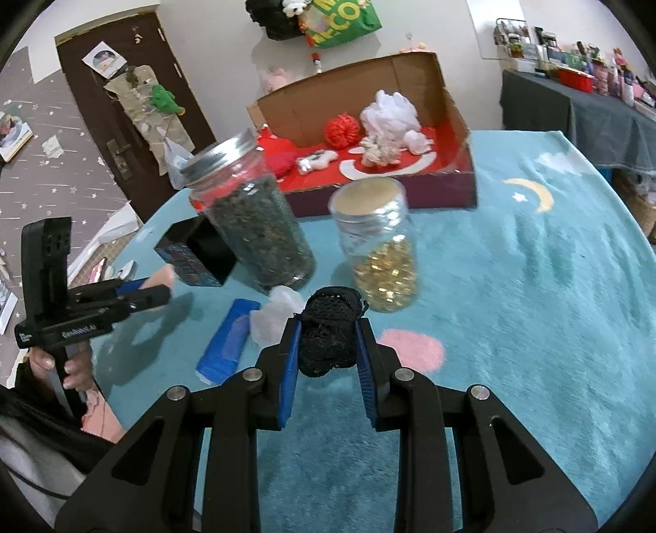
How long would a straight line from the surface at (251, 68) to the surface at (354, 338) be (inches)? Leave out the unit.
63.5
Is the surface at (354, 338) nearer to the camera than the surface at (143, 253), or the other way round?
surface at (354, 338)
What depth would a depth sensor at the camera report for the surface at (257, 80) (inches)? Leave out the unit.
46.5
Range to the surface at (224, 230) (inches)? Leave out the unit.
6.5
please estimate depth for the surface at (190, 361)
Give it in inches. Leave out the unit.
7.4
